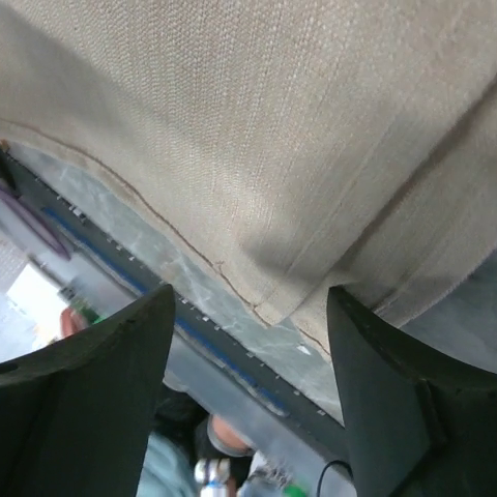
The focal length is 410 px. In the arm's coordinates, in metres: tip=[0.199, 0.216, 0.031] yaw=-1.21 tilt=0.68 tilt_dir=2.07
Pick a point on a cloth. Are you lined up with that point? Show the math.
Cloth: pixel (316, 145)
Spot straight below the gripper: (264, 280)
Offset right in the image: about 0.013 m
Offset up in the image: about 0.070 m
Image right, in the arm's axes = (cos(yaw), sin(yaw)) = (cos(-1.21), sin(-1.21)) = (0.353, -0.936)
Image up, in the arm's axes = (-sin(yaw), cos(yaw)) = (0.936, 0.353)
Move = offset right * image right + offset up * image up = 0.013 * (0.353, -0.936) + 0.070 * (0.936, 0.353) = (0.070, 0.013) m
Target = tip + move = (0.199, 0.216) + (0.070, 0.013) = (0.269, 0.229) m
Distance to move = sqrt(0.070^2 + 0.013^2) = 0.071 m
Lined up (within 0.02 m)? 0.071 >= 0.02, so no
